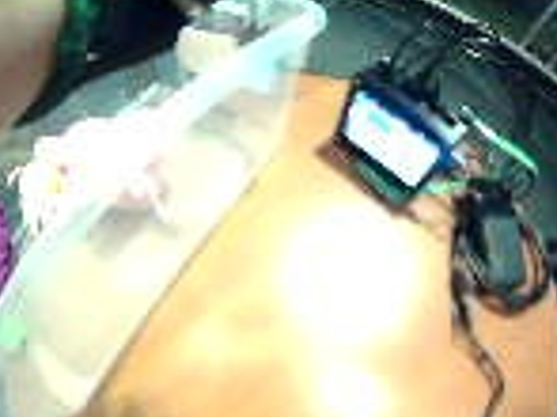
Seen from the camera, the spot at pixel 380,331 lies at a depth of 26.9 centimeters.
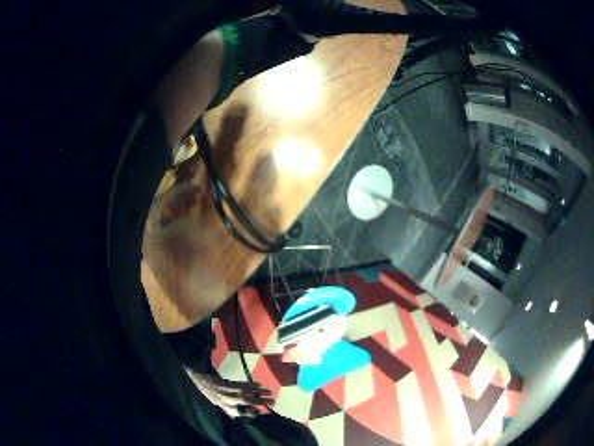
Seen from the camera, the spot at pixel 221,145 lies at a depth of 7.1 centimeters.
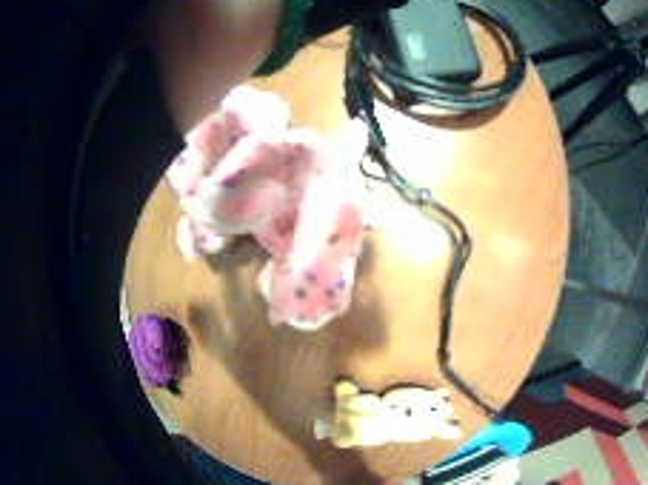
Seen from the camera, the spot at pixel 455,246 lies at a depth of 15.1 centimeters.
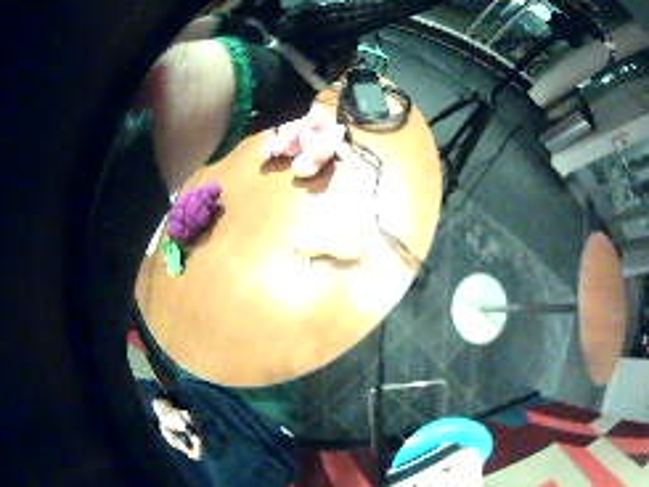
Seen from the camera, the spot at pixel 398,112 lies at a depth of 42.9 centimeters.
